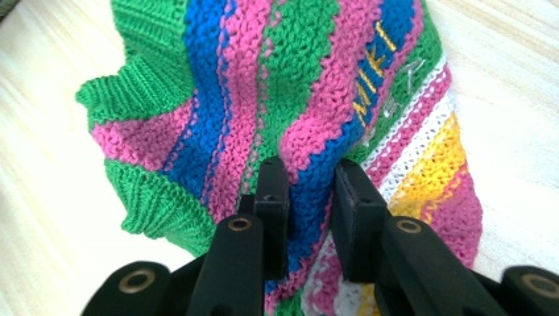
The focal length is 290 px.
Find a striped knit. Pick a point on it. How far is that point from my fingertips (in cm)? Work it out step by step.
Where the fingertips would meet: at (301, 174), depth ≈ 11.2 cm
Striped knit: at (307, 80), depth ≈ 8.2 cm
Forward = object depth - fingertip depth = 8.2 - 11.2 = -3.0 cm
Right of the fingertips ≈ -0.1 cm
Down from the fingertips ≈ -2.8 cm
Distance = √(forward² + right² + down²) = √((-3.0)² + (-0.1)² + (-2.8)²) = 4.1 cm
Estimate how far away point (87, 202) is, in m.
0.154
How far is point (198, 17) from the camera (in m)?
0.080
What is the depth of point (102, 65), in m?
0.167
